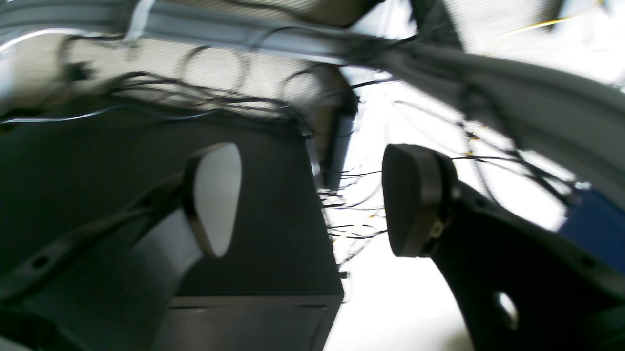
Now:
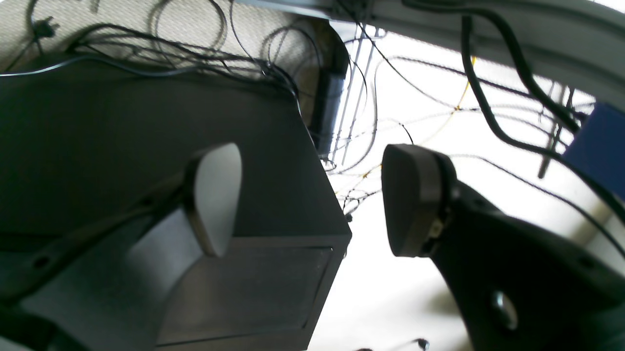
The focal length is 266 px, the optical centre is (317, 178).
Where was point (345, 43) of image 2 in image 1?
[357, 86]
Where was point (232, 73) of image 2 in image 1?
[250, 114]
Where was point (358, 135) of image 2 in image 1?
[367, 173]
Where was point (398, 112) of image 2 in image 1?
hidden
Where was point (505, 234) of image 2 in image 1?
on the gripper
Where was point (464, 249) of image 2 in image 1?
on the gripper
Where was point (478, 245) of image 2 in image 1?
on the gripper
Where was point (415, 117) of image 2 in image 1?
hidden
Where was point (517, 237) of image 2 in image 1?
on the gripper
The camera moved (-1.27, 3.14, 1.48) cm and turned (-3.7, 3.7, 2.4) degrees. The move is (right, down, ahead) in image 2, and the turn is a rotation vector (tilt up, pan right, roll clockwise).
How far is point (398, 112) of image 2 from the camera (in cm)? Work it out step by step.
In image 1: hidden, so can't triangulate
Depth ≈ 46.8 cm
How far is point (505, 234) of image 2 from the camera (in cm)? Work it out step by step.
In image 1: it moves with the camera, so can't triangulate
Depth ≈ 5.9 cm
